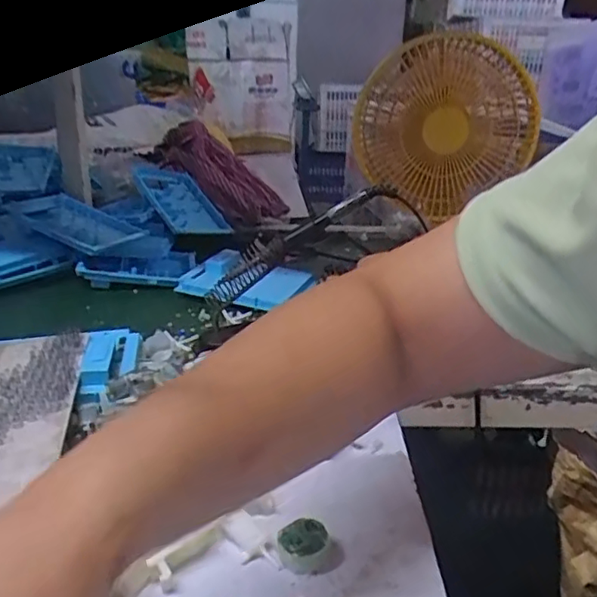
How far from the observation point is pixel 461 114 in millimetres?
791

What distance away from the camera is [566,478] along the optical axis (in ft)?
1.963

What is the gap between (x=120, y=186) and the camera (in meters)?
1.203

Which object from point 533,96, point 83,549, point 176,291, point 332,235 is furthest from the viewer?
point 332,235

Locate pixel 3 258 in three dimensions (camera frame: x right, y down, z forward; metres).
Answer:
(-0.393, -0.054, 0.793)

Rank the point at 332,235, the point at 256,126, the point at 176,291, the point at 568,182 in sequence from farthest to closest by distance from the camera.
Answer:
the point at 256,126 > the point at 332,235 > the point at 176,291 > the point at 568,182

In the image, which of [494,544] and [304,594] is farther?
[494,544]

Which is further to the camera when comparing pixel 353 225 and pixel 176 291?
pixel 353 225

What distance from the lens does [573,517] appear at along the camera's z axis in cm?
61.7

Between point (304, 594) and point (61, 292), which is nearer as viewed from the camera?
point (304, 594)

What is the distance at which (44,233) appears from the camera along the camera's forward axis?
2.704 feet

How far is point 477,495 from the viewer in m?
0.978

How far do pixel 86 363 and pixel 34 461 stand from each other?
13.3 cm

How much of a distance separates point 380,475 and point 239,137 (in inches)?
61.71

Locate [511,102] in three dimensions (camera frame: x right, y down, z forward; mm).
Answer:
(258, -238, 723)

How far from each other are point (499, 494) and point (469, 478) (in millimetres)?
103

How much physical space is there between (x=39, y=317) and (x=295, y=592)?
1.891 ft

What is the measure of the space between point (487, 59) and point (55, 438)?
0.611 m

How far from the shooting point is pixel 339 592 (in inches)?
14.22

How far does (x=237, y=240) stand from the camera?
105.2cm

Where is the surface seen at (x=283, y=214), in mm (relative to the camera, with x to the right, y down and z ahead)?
(-29, -165, 1165)

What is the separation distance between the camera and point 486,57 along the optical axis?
2.281 feet

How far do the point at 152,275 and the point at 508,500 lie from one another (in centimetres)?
70.8
